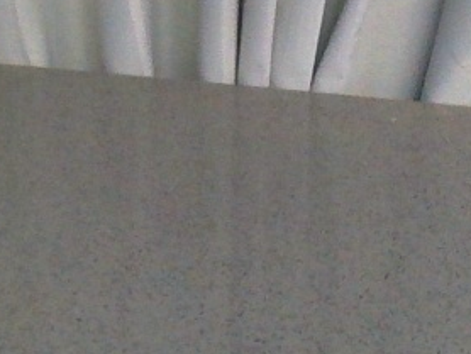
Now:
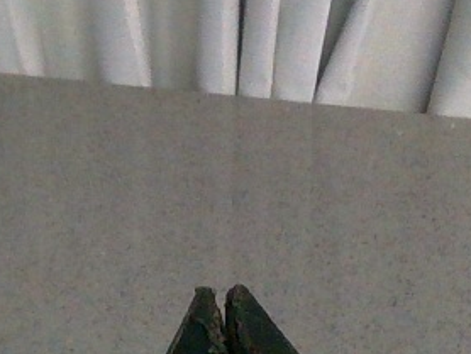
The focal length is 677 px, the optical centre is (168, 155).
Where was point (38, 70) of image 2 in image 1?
[43, 61]
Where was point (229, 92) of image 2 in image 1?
[229, 81]
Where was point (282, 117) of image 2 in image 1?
[280, 105]
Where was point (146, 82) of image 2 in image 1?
[148, 71]
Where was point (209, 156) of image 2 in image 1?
[209, 141]
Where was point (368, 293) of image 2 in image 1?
[362, 267]
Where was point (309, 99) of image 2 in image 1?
[306, 87]
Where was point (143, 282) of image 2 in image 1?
[146, 257]
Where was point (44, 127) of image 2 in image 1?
[50, 115]
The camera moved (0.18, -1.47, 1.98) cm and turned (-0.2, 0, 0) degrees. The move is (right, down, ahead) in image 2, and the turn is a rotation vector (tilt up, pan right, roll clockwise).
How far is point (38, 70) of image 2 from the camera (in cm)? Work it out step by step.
In image 1: (43, 61)
Lens distortion: small
Without the rotation = (43, 61) rotated by (0.2, 0, 0) degrees = (43, 59)
Parallax in y = 59 - 70 = -11 px
Pixels from centre = 59 - 155 = -96 px
Depth = (focal length * move down - pixels from centre * move ahead) / parallax = (677 * (-1.47) - (-96) * 1.98) / (-11) = (-995.19 - (-190.08)) / (-11) = -805.11 / (-11) = 73.2 cm
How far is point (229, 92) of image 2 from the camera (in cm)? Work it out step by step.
In image 1: (229, 81)
Lens distortion: small
Without the rotation = (229, 81) rotated by (0.2, 0, 0) degrees = (229, 79)
Parallax in y = 79 - 92 = -13 px
Pixels from centre = 79 - 155 = -76 px
Depth = (focal length * move down - pixels from centre * move ahead) / parallax = (677 * (-1.47) - (-76) * 1.98) / (-13) = (-995.19 - (-150.48)) / (-13) = -844.71 / (-13) = 65.0 cm
